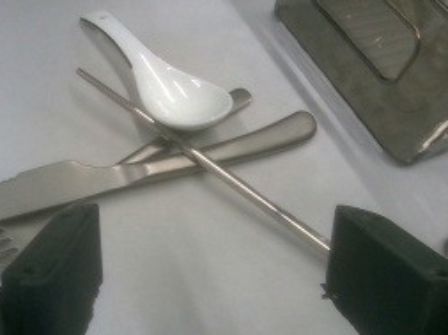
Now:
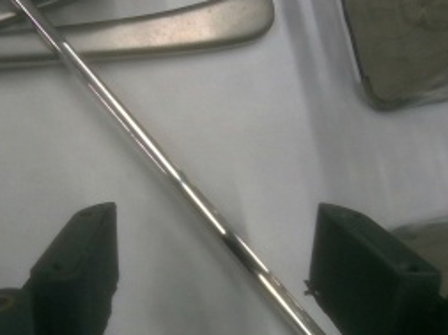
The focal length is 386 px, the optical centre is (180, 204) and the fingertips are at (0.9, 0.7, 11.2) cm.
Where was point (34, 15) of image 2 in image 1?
[182, 142]
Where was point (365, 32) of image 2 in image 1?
[374, 123]
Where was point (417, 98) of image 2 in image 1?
[422, 154]
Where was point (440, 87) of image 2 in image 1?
[433, 143]
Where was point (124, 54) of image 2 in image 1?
[235, 158]
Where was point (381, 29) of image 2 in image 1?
[383, 119]
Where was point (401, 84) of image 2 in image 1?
[409, 147]
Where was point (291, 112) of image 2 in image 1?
[346, 178]
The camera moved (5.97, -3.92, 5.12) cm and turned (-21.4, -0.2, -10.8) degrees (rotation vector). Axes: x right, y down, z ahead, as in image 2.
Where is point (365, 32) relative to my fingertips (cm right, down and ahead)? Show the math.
In image 1: (374, 123)
Lens distortion: small
With the camera's turn undone = (374, 123) rotated by (21.4, 0.2, 10.8) degrees = (433, -1)
Parallax in x = 433 - 365 = 68 px
Pixels from centre = 433 - 180 = 253 px
Depth = (focal length * move right - pixels from centre * move ahead) / parallax = (386 * 5.97 - 253 * 5.12) / 68 = (2304.42 - 1295.36) / 68 = 1009.06 / 68 = 14.8 cm
Right of the camera = (x - centre x) * depth / focal length = (365 - 180) * 14.8 / 386 = 7.1 cm
Down from the camera = (y - centre y) * depth / focal length = (32 - 204) * 14.8 / 386 = -6.6 cm
From the fingertips = (right, down, depth) - fingertips = (7.1, -6.6, 14.8) - (0.9, 0.7, 11.2) = (6.2, -7.3, 3.6) cm
Between the fingers? no
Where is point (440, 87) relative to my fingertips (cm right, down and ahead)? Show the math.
In image 1: (433, 143)
Lens distortion: small
With the camera's turn undone = (433, 143) rotated by (21.4, 0.2, 10.8) degrees = (487, 37)
Parallax in y = 37 - 87 = -50 px
Pixels from centre = 37 - 204 = -167 px
Depth = (focal length * move down - pixels from centre * move ahead) / parallax = (386 * (-3.92) - (-167) * 5.12) / (-50) = (-1513.12 - (-855.04)) / (-50) = -658.08 / (-50) = 13.2 cm
Right of the camera = (x - centre x) * depth / focal length = (440 - 180) * 13.2 / 386 = 8.9 cm
Down from the camera = (y - centre y) * depth / focal length = (87 - 204) * 13.2 / 386 = -4.0 cm
From the fingertips = (right, down, depth) - fingertips = (8.9, -4.0, 13.2) - (0.9, 0.7, 11.2) = (8.0, -4.7, 2.0) cm
Between the fingers? no
